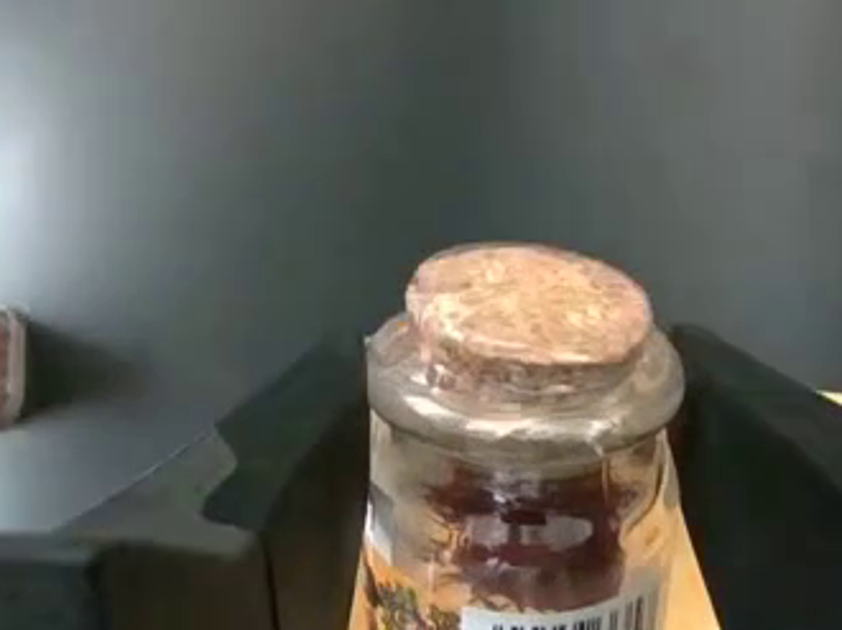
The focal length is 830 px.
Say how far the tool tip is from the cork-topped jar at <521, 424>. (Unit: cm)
Roughly 2 centimetres
